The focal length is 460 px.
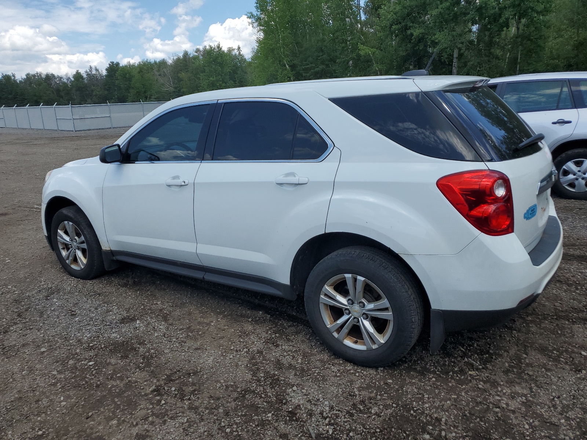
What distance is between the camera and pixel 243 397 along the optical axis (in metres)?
2.72

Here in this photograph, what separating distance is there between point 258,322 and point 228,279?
441 millimetres

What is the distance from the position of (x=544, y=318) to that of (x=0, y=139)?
2883cm

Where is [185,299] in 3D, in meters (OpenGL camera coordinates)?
(-0.98, -0.71, -4.16)

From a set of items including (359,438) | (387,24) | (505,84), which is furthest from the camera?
(387,24)

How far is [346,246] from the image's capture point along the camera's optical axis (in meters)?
2.93

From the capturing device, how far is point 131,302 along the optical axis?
13.5 ft

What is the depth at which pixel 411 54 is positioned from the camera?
33031 millimetres

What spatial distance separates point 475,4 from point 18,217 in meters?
28.0

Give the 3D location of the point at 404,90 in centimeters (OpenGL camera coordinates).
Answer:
(66, 77, -275)

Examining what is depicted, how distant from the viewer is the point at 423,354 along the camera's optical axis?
3084mm

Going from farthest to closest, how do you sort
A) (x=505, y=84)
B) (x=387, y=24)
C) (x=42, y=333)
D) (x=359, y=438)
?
(x=387, y=24) → (x=505, y=84) → (x=42, y=333) → (x=359, y=438)

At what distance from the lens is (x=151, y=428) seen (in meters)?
2.49

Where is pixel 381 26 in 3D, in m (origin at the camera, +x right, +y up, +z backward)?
(6.12, 13.40, -32.03)

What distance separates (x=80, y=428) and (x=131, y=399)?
1.00ft

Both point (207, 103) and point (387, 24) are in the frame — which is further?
point (387, 24)

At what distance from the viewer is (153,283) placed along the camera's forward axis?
4570mm

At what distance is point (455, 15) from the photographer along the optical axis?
27812mm

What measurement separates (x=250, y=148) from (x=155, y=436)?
6.28 ft

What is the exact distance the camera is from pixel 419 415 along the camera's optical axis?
2498 millimetres

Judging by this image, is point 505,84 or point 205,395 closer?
point 205,395

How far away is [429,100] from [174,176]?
2.00 m

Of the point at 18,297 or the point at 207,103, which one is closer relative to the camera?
the point at 207,103
